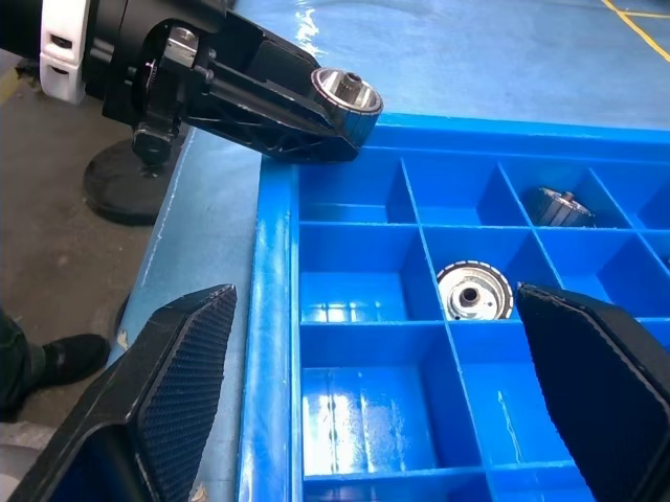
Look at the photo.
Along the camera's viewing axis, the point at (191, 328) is 7.6 cm out.
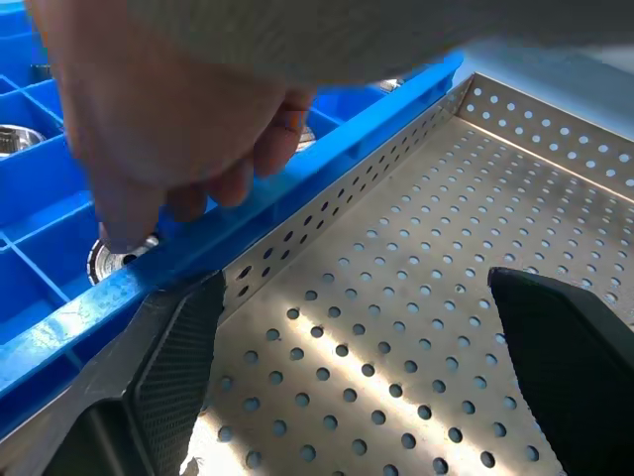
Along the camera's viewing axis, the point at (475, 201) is 28.5 cm out.
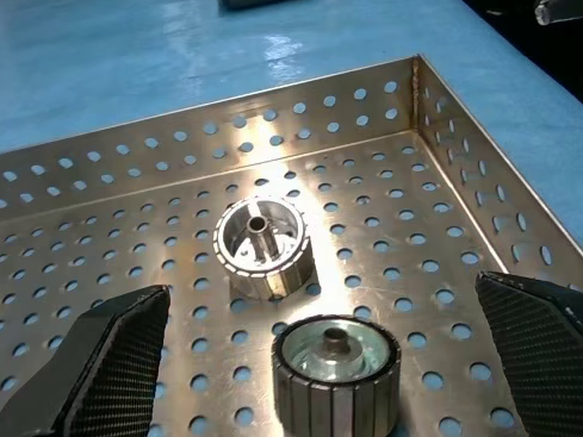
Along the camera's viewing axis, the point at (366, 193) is 21.6 cm out.
